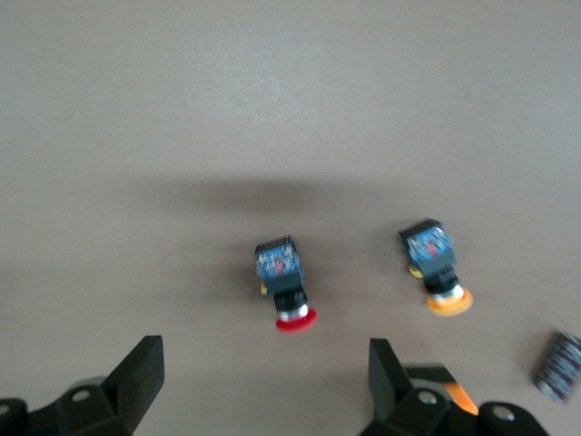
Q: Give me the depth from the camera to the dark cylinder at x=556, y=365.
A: Roughly 0.345 m
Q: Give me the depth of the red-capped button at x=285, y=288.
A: Roughly 0.301 m
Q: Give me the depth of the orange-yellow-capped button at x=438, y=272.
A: Roughly 0.306 m
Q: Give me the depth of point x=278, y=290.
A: Roughly 0.302 m
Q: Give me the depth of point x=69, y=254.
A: Roughly 0.315 m
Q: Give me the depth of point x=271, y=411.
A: Roughly 0.362 m
